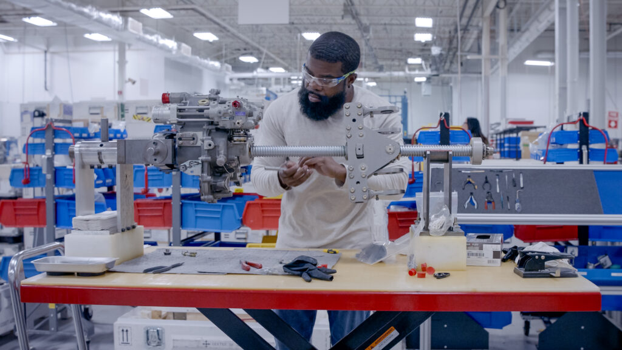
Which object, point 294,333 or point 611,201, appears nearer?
point 294,333

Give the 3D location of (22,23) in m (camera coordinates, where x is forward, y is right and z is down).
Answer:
(11.85, -7.18, -3.78)

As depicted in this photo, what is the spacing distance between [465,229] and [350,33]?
35.9 feet

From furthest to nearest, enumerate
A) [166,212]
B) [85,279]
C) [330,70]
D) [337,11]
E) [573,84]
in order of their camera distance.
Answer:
[337,11] → [573,84] → [166,212] → [330,70] → [85,279]

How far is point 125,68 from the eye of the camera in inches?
461

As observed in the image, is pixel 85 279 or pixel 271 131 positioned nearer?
pixel 85 279

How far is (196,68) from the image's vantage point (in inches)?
594

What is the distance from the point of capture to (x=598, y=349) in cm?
290

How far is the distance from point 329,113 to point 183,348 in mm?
1661

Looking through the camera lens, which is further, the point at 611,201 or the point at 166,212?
the point at 166,212

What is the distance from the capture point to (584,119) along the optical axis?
10.2ft

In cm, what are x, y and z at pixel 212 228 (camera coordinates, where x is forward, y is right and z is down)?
(336, -69, 38)

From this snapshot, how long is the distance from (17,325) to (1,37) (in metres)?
12.9

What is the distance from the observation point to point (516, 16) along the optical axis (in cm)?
1203

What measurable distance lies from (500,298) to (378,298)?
0.92 ft

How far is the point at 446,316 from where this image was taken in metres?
3.04

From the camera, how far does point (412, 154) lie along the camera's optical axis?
1341 millimetres

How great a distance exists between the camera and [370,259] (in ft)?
4.67

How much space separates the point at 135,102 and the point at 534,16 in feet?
26.1

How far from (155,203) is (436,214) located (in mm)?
2543

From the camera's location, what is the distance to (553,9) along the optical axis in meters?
8.55

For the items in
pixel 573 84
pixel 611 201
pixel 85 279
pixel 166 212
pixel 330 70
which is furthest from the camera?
pixel 573 84

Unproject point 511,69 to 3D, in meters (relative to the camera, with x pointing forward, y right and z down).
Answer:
(15.22, 6.42, -3.37)
